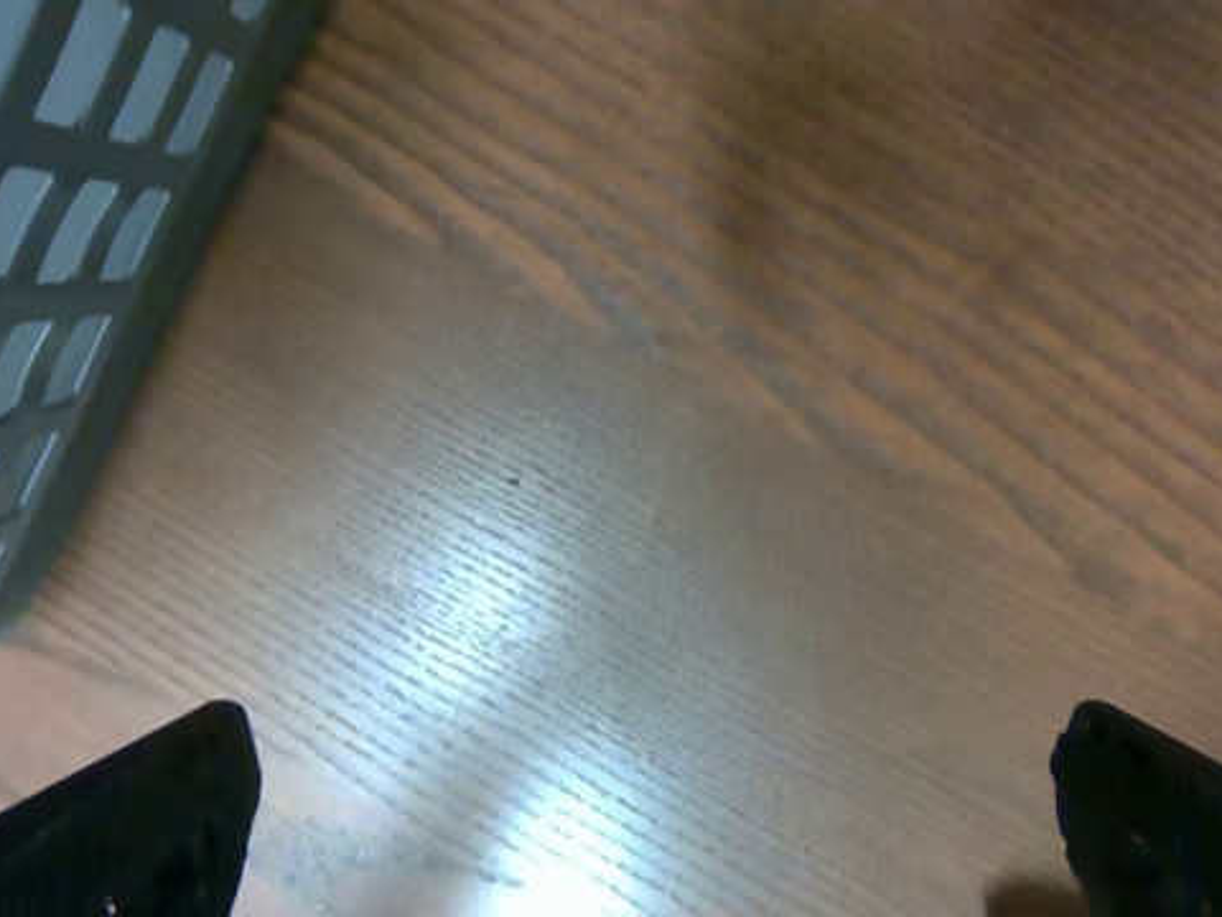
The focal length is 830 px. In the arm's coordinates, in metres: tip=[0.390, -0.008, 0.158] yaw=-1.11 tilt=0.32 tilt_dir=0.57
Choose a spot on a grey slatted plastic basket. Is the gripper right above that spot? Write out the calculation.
Grey slatted plastic basket: at (44, 123)
Going straight down, the gripper lands at: (663, 495)
Gap right in the image: about -0.116 m
Gap up in the image: about 0.086 m
Image right, in the arm's axes = (cos(yaw), sin(yaw)) = (cos(-1.11), sin(-1.11)) = (0.445, -0.896)
Image up, in the arm's axes = (-sin(yaw), cos(yaw)) = (0.896, 0.445)
Move = gap right * image right + gap up * image up = -0.116 * (0.445, -0.896) + 0.086 * (0.896, 0.445) = (0.025, 0.142) m
Goal = tip + move = (0.390, -0.008) + (0.025, 0.142) = (0.415, 0.134) m
Distance to move = sqrt(0.025^2 + 0.142^2) = 0.144 m
Lined up (within 0.02 m)? 0.144 >= 0.02, so no
